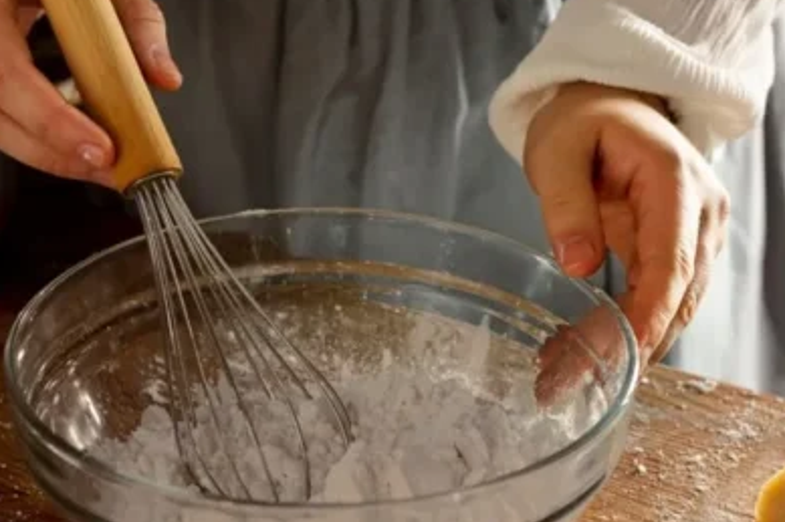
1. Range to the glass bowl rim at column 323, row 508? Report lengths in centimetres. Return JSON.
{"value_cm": 89.2}
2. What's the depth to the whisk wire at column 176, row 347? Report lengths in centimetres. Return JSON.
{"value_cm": 101.5}
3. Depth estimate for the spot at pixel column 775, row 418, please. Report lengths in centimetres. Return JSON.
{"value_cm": 113.3}
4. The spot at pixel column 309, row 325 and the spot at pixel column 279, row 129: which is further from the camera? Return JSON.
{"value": "spot at pixel column 279, row 129"}
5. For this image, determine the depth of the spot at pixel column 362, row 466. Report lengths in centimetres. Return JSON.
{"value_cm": 100.5}
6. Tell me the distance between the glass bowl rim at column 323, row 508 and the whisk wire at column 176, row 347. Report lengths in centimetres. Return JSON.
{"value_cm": 15.1}
